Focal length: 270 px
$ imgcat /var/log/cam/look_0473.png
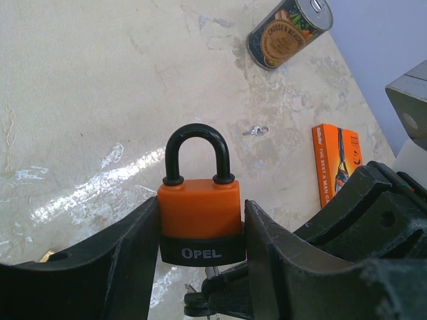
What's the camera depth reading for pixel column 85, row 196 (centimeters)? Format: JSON {"value_cm": 26.3}
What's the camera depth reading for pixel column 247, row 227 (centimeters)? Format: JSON {"value_cm": 12.5}
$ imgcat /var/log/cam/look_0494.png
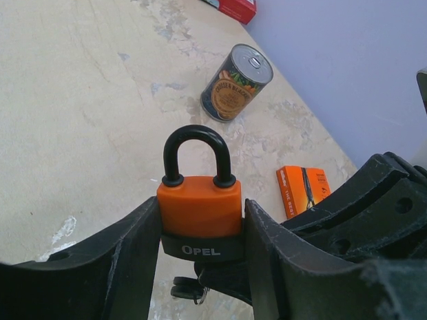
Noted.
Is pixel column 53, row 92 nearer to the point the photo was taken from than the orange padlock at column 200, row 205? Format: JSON {"value": false}
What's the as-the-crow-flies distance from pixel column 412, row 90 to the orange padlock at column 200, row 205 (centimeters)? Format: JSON {"value_cm": 57.6}
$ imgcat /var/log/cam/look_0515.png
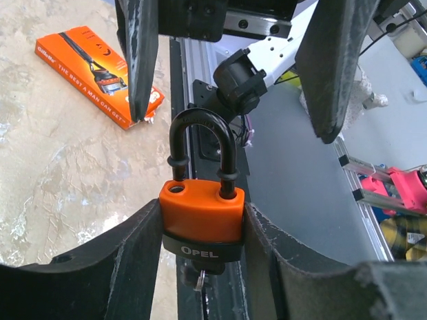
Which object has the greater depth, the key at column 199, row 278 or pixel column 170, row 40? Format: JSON {"value": "pixel column 170, row 40"}
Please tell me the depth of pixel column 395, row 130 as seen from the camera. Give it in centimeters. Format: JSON {"value_cm": 221.5}
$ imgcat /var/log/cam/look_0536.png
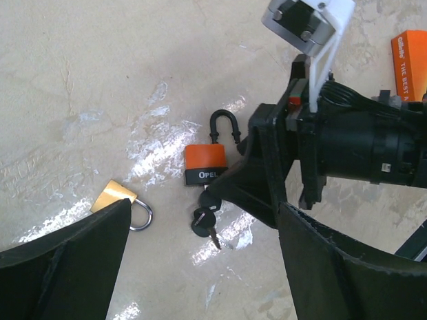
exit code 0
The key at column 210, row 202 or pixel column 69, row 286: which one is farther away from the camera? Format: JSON {"value": "key at column 210, row 202"}
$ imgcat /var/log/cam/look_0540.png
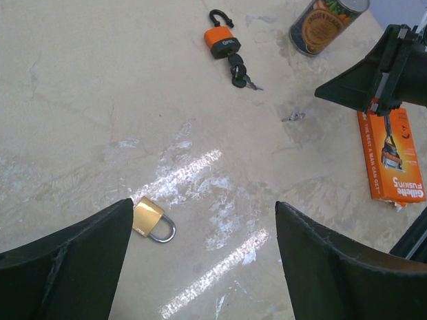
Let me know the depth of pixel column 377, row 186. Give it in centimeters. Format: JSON {"value_cm": 43.3}
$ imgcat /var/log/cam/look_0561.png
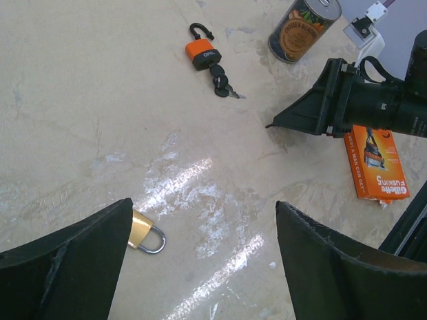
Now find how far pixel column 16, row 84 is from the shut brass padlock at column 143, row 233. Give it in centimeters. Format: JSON {"value_cm": 24.0}
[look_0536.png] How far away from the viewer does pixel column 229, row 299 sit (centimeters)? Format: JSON {"value_cm": 28.5}
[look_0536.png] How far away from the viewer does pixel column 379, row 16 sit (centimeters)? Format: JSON {"value_cm": 37.4}
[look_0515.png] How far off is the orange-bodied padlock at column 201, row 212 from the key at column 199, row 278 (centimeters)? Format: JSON {"value_cm": 4.4}
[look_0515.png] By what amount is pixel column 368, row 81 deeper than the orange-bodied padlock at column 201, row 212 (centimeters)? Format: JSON {"value_cm": 57.1}
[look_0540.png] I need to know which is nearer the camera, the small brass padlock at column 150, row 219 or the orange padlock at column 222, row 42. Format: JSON {"value": "small brass padlock"}
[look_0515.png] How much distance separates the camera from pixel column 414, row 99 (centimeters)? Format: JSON {"value_cm": 218.9}
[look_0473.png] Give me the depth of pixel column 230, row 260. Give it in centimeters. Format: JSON {"value_cm": 13.3}
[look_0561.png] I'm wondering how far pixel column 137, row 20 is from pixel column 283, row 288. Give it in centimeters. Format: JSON {"value_cm": 45.1}
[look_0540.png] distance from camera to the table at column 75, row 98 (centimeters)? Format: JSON {"value_cm": 33.0}
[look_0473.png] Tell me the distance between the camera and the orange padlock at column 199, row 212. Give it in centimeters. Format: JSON {"value_cm": 13.1}
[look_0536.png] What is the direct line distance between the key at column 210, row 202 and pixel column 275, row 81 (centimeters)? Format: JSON {"value_cm": 16.7}
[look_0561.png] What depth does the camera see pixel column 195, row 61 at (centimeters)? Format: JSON {"value_cm": 41.3}
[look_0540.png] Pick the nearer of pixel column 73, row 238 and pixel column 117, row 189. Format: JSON {"value": "pixel column 73, row 238"}
